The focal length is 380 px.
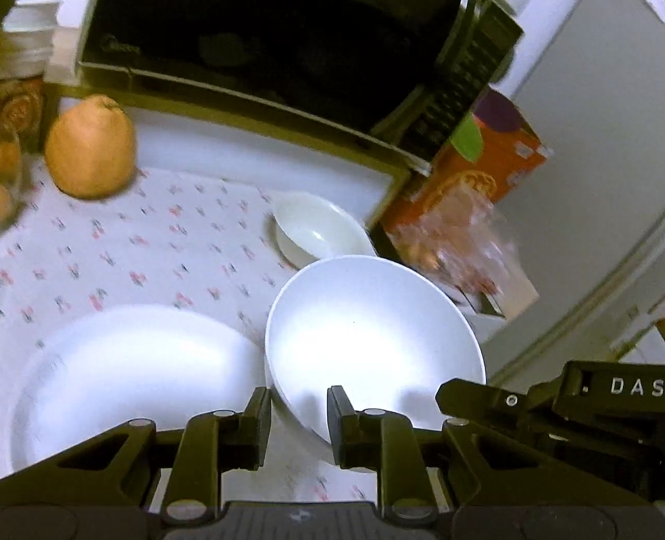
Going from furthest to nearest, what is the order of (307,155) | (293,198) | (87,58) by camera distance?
(307,155), (293,198), (87,58)

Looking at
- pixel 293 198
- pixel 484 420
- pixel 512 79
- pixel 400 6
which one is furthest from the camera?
pixel 512 79

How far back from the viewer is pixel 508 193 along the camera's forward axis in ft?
2.601

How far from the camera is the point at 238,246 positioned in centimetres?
37.5

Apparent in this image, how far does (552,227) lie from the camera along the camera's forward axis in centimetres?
70.7

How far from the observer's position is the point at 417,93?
0.398 m

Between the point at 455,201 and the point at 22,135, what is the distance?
2.259 feet

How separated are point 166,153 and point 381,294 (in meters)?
0.332

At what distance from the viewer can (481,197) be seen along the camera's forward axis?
69.4 centimetres

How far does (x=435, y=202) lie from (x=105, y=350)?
0.646 metres

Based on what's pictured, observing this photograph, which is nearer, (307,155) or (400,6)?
(400,6)

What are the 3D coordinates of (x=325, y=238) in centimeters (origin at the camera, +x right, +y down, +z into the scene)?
(-0.8, -3.7, 44.2)

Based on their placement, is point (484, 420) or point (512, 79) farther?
point (512, 79)

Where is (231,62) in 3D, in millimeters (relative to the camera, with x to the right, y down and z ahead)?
(-91, -201, 319)

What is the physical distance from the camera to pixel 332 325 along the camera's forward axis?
0.200m

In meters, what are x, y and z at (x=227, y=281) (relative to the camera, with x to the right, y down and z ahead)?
(-0.094, 0.009, 0.333)

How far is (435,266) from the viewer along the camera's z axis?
692 millimetres

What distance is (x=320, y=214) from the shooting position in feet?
1.447

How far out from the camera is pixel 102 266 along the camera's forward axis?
27.1 centimetres

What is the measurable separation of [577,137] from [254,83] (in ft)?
2.243

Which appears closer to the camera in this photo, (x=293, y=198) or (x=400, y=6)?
(x=400, y=6)

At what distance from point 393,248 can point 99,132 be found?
562mm

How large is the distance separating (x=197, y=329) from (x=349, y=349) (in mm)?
99
